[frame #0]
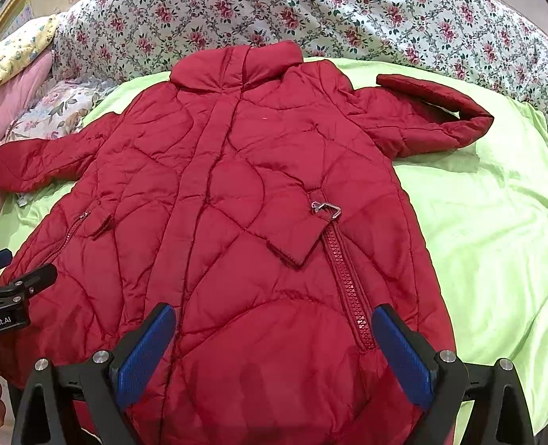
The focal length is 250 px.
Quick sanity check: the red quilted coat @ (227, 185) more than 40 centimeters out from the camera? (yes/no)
no
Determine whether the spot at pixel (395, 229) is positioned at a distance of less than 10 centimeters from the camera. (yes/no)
no
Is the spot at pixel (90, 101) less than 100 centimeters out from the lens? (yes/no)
yes
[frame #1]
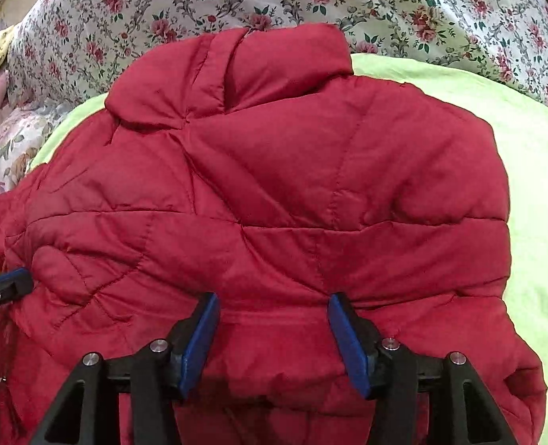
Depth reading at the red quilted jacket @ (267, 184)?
12.9 centimeters
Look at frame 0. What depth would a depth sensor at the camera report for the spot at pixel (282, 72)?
38.6 centimeters
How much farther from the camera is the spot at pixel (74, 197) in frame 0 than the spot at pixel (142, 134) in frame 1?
8.3 centimeters
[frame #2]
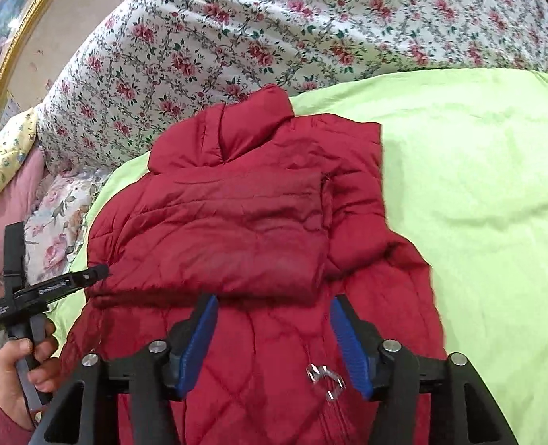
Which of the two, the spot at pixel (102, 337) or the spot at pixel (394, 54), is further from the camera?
the spot at pixel (394, 54)
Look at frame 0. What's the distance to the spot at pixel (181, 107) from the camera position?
37.5 centimeters
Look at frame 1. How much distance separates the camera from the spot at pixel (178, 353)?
6.9 centimeters
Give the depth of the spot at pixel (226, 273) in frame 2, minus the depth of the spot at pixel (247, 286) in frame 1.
8.3 centimeters
